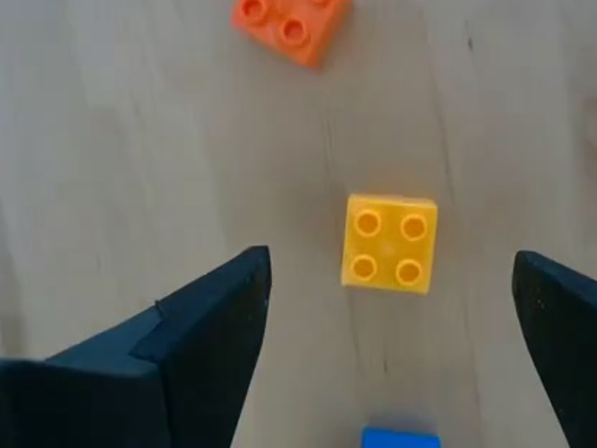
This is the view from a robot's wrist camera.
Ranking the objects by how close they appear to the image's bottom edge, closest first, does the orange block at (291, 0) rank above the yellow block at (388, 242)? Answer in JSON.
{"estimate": "no"}

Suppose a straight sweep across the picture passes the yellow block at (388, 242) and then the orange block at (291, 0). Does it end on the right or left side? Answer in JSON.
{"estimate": "left"}

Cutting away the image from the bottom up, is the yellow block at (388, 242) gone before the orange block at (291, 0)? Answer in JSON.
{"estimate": "yes"}

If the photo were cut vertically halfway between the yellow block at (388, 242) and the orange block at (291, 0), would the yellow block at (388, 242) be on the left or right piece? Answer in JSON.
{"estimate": "right"}

